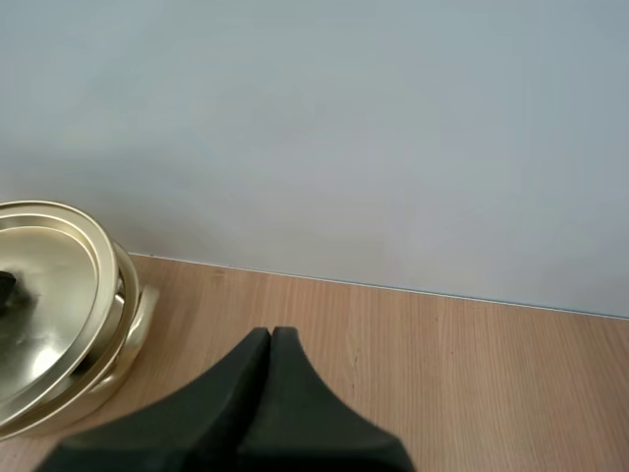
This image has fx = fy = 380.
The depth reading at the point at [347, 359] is 33.1 centimeters.
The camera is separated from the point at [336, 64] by 19.9 centimeters.
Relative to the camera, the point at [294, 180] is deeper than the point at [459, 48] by 9.1 centimeters.
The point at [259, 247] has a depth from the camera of 35.1 centimeters.
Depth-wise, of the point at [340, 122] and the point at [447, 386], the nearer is the point at [340, 122].
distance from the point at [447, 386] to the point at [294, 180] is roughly 21.3 centimeters
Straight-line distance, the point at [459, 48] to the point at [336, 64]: 6.1 centimeters.
